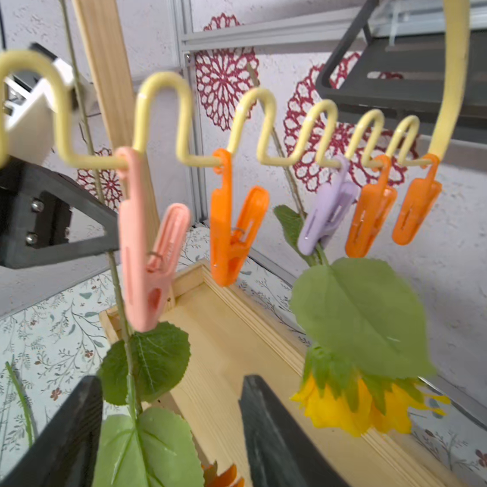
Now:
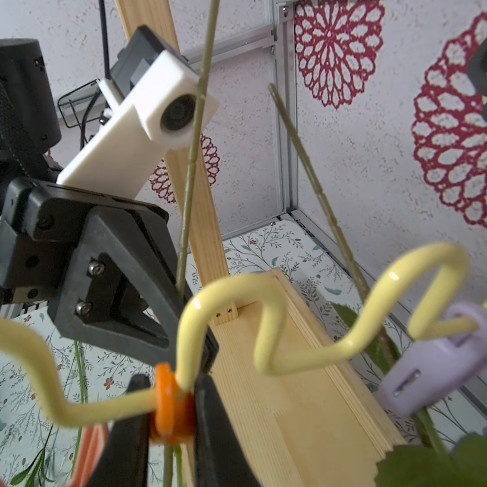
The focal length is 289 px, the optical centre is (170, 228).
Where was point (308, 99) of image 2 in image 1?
[210, 126]
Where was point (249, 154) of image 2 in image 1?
[166, 172]
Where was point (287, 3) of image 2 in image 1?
[190, 52]
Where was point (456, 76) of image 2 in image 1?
[305, 104]
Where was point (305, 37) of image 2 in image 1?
[205, 79]
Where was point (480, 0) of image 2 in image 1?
[311, 59]
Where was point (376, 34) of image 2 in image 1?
[255, 78]
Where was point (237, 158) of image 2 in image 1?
[156, 175]
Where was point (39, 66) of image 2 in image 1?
moved
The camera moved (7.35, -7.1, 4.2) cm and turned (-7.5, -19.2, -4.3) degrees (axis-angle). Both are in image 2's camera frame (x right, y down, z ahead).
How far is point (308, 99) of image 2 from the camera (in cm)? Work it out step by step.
In image 1: (210, 126)
Lens distortion: small, but non-square pixels can throw off triangulation
Depth by eye ≈ 55.8 cm
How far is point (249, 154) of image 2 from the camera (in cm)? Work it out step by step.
In image 1: (166, 172)
Lens distortion: small, but non-square pixels can throw off triangulation
Depth by eye ≈ 67.7 cm
